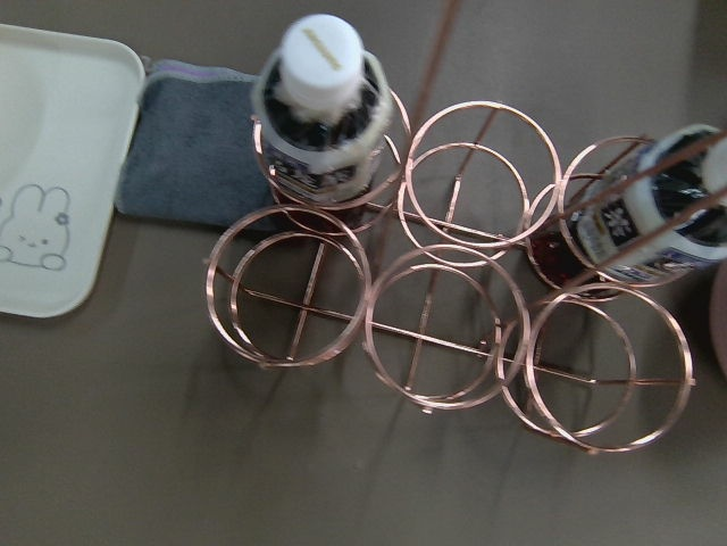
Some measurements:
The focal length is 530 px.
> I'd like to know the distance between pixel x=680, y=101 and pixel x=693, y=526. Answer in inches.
Straight line: 13.0in.
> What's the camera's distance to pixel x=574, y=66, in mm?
438mm.
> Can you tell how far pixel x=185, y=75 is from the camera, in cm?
Close to 41.7cm.
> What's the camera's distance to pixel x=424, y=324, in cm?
Around 39.4cm.
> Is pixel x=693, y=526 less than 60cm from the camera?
Yes
